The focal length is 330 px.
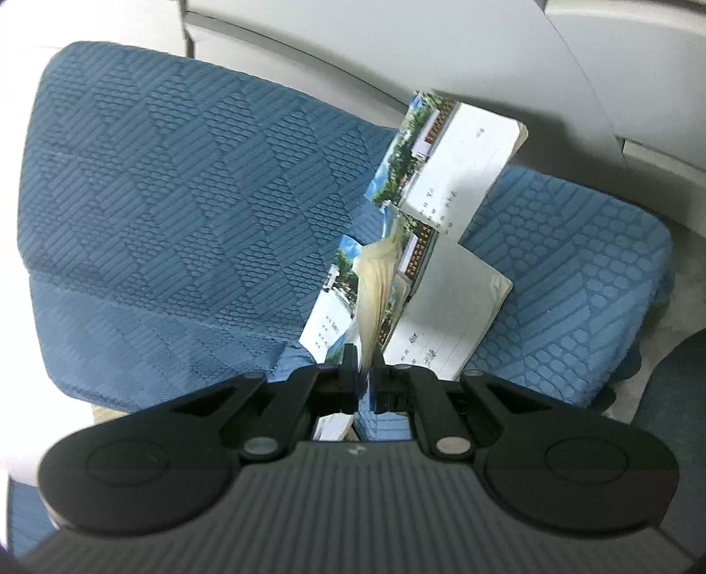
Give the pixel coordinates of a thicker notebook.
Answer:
[375, 283]

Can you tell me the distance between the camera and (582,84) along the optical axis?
0.19 metres

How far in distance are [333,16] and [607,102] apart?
0.26 meters

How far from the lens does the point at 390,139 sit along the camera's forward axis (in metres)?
0.40

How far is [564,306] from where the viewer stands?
0.667 ft

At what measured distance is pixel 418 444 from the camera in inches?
2.40

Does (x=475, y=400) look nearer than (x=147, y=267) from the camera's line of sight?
Yes

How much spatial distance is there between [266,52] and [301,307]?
14.50 inches

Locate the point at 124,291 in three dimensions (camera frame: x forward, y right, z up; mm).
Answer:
(364, -319, -15)

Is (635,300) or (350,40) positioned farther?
(350,40)

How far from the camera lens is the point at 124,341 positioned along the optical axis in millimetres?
430

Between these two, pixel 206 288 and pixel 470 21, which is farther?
pixel 206 288

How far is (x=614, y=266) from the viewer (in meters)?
0.17

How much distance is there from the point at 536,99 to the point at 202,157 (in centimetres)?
36.6

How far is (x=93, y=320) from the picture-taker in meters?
0.39

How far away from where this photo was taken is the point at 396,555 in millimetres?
34

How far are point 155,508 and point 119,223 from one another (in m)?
0.40

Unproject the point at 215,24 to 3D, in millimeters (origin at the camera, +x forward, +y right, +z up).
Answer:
(285, -177, 313)
